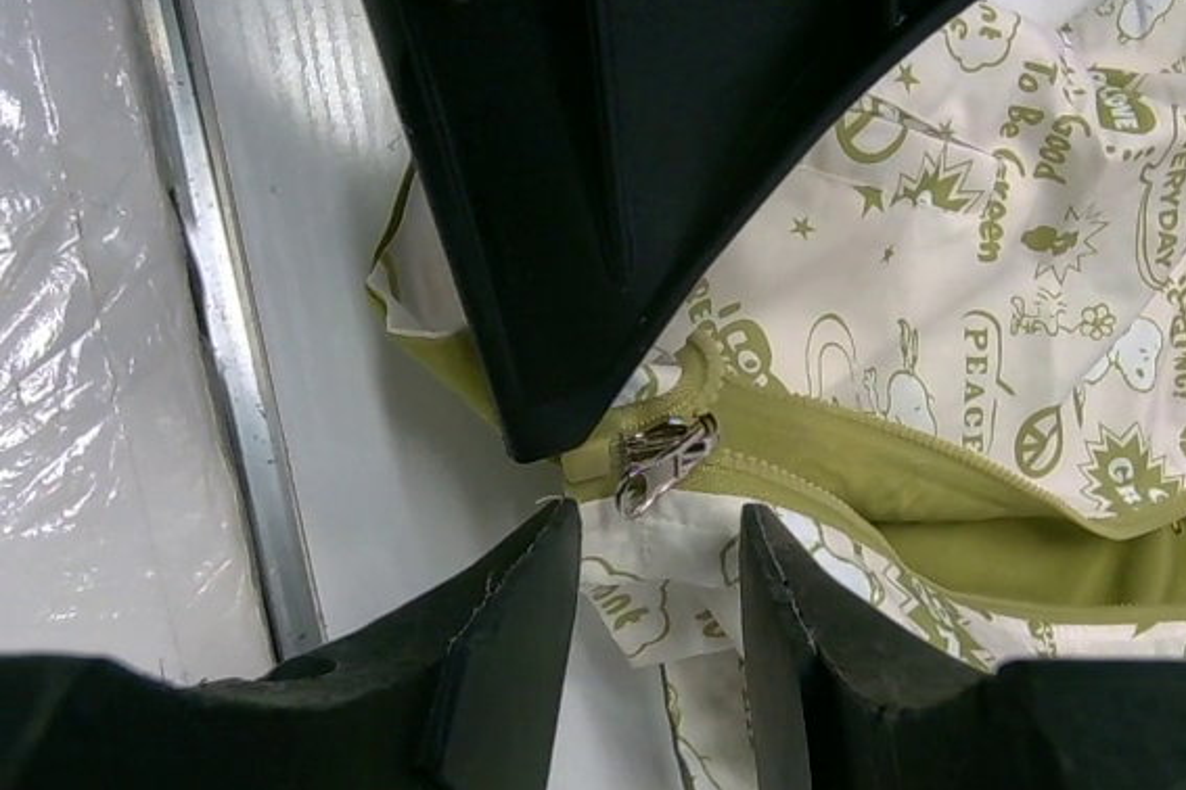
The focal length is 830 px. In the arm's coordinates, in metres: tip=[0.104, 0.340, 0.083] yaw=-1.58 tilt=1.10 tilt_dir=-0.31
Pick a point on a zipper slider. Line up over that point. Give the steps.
Zipper slider: at (662, 454)
Going straight down, the gripper lands at: (637, 522)
Offset right in the image ≈ -0.001 m
Offset up in the image ≈ 0.011 m
Image right, in the arm's axes = (cos(yaw), sin(yaw)) = (cos(-1.58), sin(-1.58)) = (-0.009, -1.000)
Image up, in the arm's axes = (-sin(yaw), cos(yaw)) = (1.000, -0.009)
Move = offset right × image right + offset up × image up = -0.001 × (-0.009, -1.000) + 0.011 × (1.000, -0.009) = (0.011, 0.001) m
Goal = tip + move = (0.104, 0.340) + (0.011, 0.001) = (0.115, 0.341) m
Distance to move = √(0.011² + 0.001²) = 0.011 m
Lined up before the move (within 0.02 m)? 0.011 < 0.02, so yes
